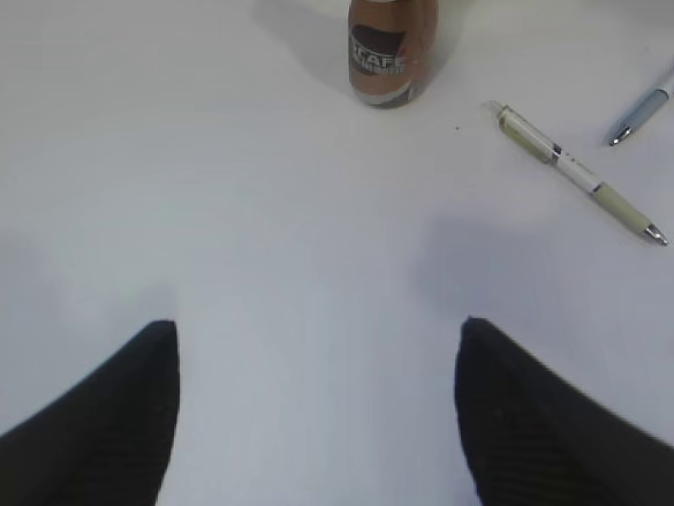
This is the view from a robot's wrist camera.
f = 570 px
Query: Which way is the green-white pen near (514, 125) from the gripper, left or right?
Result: right
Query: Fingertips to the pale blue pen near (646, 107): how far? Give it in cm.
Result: 38.3
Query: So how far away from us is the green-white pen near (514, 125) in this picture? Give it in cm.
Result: 40.6
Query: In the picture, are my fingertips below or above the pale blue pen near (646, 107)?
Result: below
